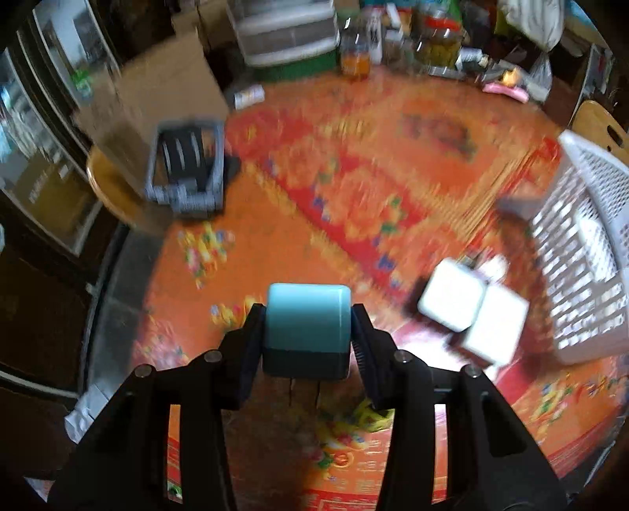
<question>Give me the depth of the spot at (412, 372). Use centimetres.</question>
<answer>6.4</answer>
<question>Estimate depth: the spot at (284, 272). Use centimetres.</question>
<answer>23.6</answer>
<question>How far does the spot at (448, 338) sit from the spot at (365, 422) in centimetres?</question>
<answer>10.3</answer>
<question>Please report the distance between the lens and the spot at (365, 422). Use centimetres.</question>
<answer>14.0</answer>
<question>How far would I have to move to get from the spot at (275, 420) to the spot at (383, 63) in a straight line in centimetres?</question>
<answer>70.1</answer>
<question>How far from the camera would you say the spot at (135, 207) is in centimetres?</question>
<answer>39.5</answer>
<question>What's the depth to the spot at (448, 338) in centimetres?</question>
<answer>17.8</answer>
